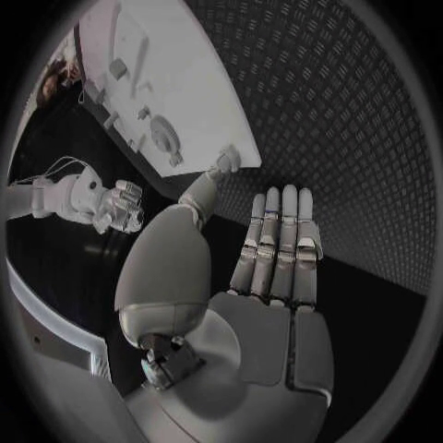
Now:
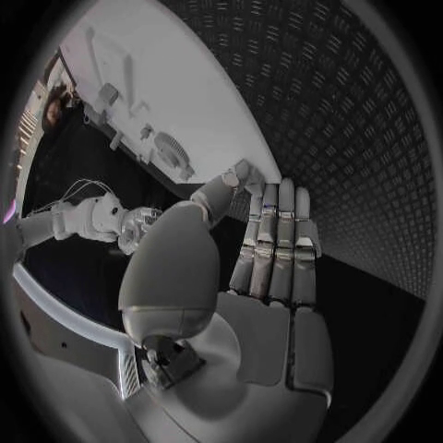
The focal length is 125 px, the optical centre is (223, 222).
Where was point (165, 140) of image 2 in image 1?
[161, 122]
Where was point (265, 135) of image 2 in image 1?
[249, 124]
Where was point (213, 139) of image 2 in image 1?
[205, 125]
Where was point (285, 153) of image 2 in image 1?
[264, 141]
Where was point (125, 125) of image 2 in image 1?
[122, 106]
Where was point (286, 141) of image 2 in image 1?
[265, 130]
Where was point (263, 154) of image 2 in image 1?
[246, 141]
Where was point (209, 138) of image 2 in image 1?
[201, 124]
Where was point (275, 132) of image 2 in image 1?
[257, 122]
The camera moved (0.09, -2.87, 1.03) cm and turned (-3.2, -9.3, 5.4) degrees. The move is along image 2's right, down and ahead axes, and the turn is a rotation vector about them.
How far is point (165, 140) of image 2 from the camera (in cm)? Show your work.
Same point in image 1: (161, 122)
Lens distortion: too large to triangulate
Estimated depth ≈ 14.4 cm
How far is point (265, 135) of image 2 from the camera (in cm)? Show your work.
Same point in image 1: (249, 124)
Lens distortion: too large to triangulate
Estimated depth ≈ 8.4 cm
